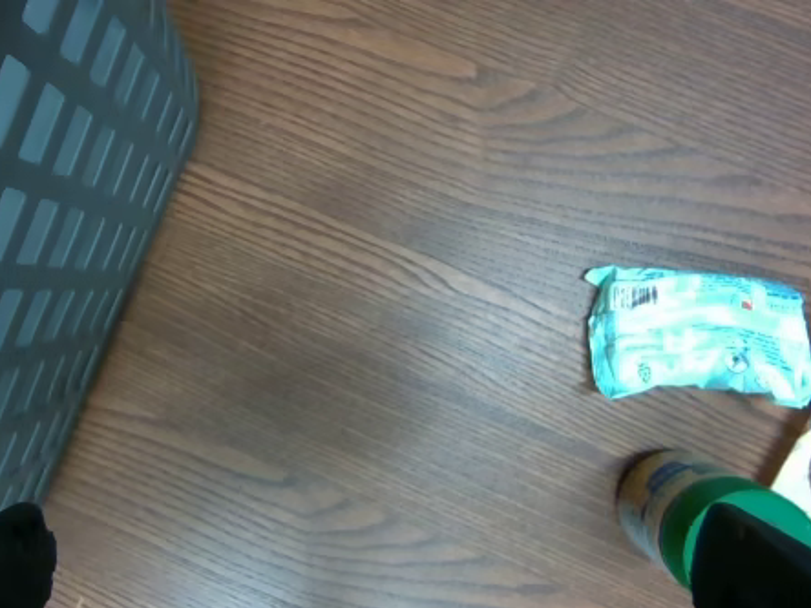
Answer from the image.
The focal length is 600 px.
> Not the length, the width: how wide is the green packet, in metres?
0.066 m.
